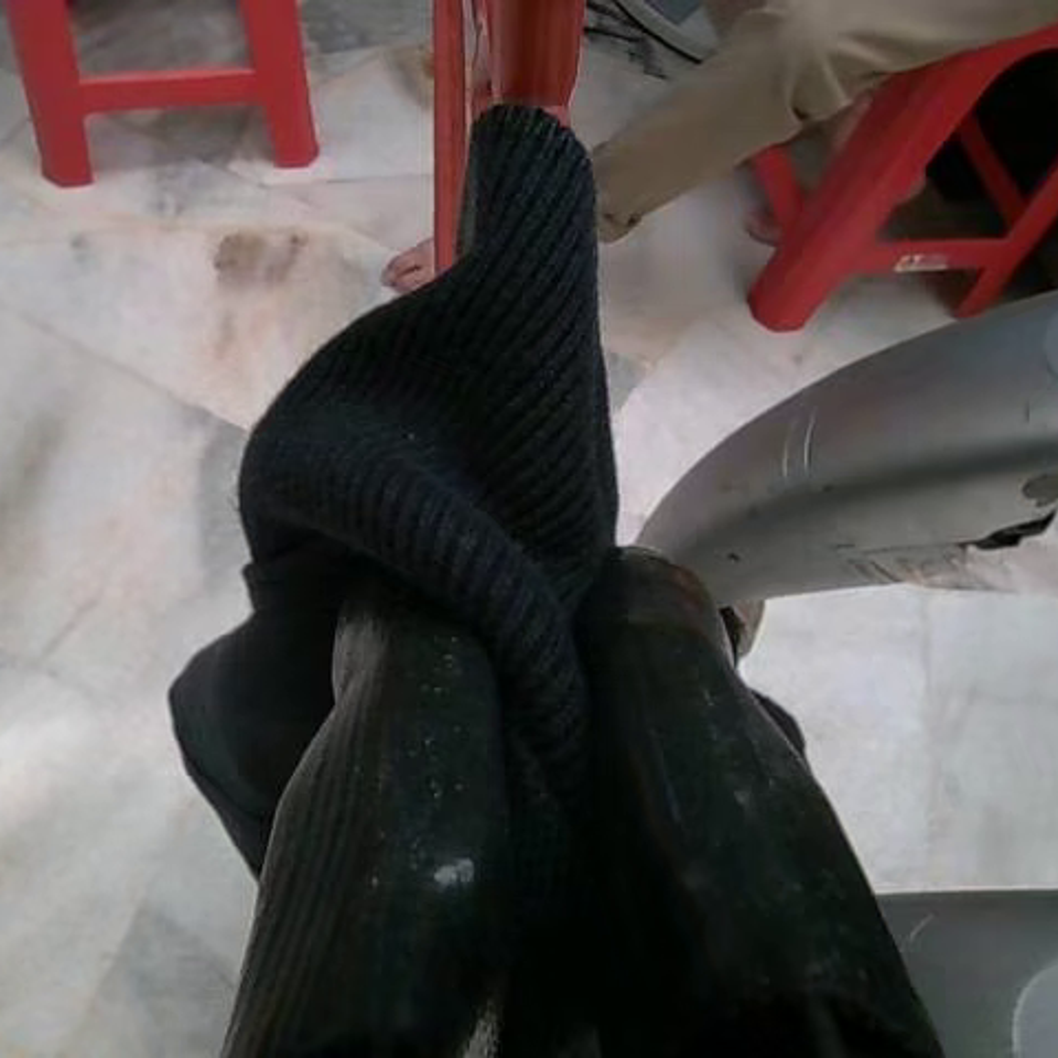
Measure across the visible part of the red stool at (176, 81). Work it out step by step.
Actual size: about 30.1 cm
Edges: (27, 94), (304, 71)
Size in the image = sqrt((304 - 27)^2 + (94 - 71)^2) = 278 px
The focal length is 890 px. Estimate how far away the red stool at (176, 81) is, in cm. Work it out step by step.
Distance from the camera = focal length * actual size / size in the image = 890 * 30.1 / 278 = 96.4 cm
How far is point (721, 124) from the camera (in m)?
0.815
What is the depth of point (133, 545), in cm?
88.0
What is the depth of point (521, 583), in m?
0.068
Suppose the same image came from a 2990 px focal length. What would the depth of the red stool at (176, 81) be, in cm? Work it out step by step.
Distance from the camera = focal length * actual size / size in the image = 2990 * 30.1 / 278 = 323.7 cm
